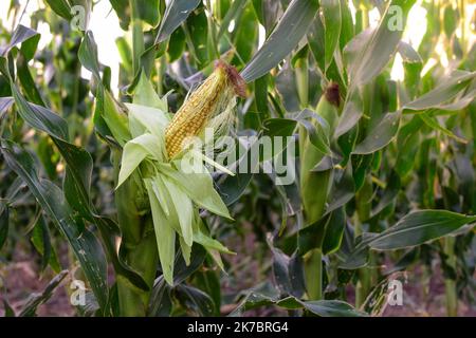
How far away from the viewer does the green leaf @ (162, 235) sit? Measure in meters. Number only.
1.41

